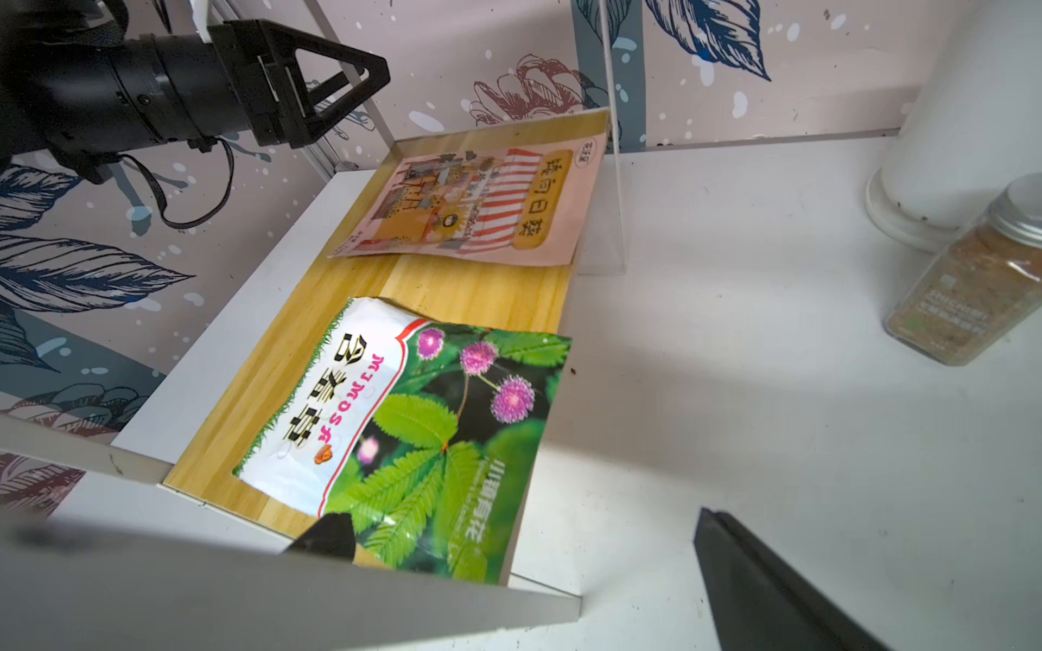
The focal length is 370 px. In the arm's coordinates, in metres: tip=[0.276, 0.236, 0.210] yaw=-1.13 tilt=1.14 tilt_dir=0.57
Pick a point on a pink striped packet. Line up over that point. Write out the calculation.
Pink striped packet: at (480, 203)
Going straight down, the gripper lands at: (603, 589)
Gap right in the picture ≈ -0.041 m
Gap up in the picture ≈ 0.188 m
Picture right, in the arm's axes = (cos(yaw), sin(yaw)) = (cos(-1.13), sin(-1.13)) = (0.427, -0.904)
Picture up, in the arm's axes = (-sin(yaw), cos(yaw)) = (0.904, 0.427)
Move = gap right × picture right + gap up × picture up = -0.041 × (0.427, -0.904) + 0.188 × (0.904, 0.427) = (0.152, 0.117) m
Target = tip + move = (0.276, 0.236) + (0.152, 0.117) = (0.428, 0.353) m
Distance to move = √(0.152² + 0.117²) = 0.192 m
Lined up to begin with (within 0.02 m)? 0.192 ≥ 0.02, so no
